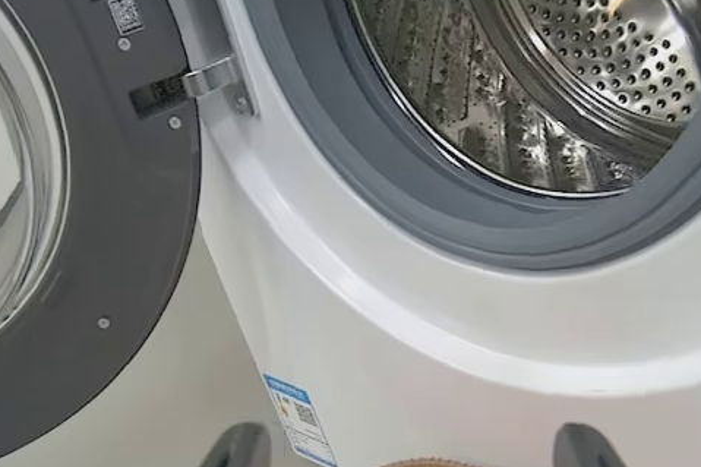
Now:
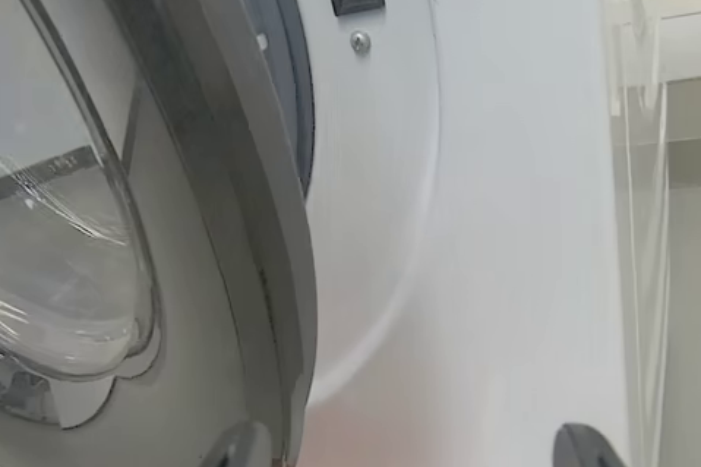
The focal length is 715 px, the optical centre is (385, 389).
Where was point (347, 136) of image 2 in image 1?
out of view
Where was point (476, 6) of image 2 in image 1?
out of view
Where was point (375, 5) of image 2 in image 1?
out of view
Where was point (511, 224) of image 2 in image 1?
out of view
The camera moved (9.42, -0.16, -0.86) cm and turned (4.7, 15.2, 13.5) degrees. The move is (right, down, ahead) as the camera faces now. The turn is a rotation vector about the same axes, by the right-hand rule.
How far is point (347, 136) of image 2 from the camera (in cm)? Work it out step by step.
Match in image 1: out of view, so can't triangulate
Depth by eye ≈ 34.8 cm
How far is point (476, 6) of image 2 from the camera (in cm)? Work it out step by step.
Match in image 1: out of view, so can't triangulate
Depth by eye ≈ 27.5 cm
